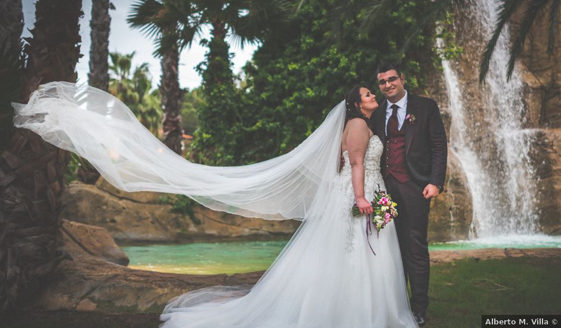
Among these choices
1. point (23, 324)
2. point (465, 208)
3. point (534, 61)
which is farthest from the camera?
point (534, 61)

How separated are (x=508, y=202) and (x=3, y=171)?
12.5 m

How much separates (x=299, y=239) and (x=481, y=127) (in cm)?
1094

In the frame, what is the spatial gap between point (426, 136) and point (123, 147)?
9.37 ft

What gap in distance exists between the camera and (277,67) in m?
12.5

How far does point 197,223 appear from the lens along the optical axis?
38.3 feet

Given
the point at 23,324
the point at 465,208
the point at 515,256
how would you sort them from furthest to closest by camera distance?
the point at 465,208
the point at 515,256
the point at 23,324

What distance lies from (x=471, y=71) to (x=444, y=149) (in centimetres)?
1071

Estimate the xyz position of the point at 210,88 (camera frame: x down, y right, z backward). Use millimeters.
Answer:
(-2204, -2030, -12984)

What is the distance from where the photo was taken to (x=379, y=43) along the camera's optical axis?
11.7 m

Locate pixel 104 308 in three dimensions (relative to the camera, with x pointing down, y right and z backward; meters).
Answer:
(1.41, -1.71, -4.33)

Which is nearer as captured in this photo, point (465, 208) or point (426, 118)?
point (426, 118)

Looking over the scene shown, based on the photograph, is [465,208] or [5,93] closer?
[5,93]

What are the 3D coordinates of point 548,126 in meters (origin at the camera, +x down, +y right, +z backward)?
(-1.20, 8.50, -14.09)

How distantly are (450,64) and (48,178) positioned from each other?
11.9m

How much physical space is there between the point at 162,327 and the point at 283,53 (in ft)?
32.7

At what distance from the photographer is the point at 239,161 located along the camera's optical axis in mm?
13172

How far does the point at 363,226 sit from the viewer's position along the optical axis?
4.05 m

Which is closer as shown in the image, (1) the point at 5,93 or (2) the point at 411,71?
(1) the point at 5,93

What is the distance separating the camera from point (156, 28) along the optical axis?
432 inches

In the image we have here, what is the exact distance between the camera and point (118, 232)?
11.0m

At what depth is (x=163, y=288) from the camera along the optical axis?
4.60 m

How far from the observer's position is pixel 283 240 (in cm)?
1174
